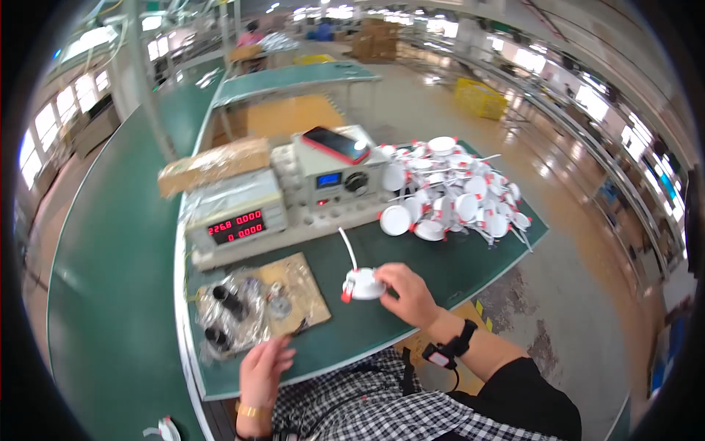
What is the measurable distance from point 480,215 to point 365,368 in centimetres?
49.1

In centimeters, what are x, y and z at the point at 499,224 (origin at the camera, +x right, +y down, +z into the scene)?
(41.4, 1.0, 58.2)

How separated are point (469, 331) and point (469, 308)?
103.9 centimetres

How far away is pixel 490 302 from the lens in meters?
1.235

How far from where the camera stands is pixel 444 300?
46.5cm

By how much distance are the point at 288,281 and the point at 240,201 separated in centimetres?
19.5

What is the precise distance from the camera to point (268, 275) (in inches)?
17.96

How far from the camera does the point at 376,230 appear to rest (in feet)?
1.888

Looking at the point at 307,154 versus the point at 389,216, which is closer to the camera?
the point at 307,154

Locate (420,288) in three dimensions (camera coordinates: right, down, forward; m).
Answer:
(0.097, 0.108, 0.342)

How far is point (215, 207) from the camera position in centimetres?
37.9

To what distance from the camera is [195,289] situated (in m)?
0.411

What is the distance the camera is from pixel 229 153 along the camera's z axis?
43.7cm

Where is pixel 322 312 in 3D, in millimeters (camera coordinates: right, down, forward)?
(-77, 185, 427)

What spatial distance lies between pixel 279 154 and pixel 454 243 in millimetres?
598

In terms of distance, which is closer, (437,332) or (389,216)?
(437,332)

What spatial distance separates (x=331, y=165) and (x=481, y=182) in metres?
0.405

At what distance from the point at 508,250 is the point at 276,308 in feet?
2.152

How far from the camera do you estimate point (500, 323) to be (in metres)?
1.144

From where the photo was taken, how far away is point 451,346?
0.334 metres
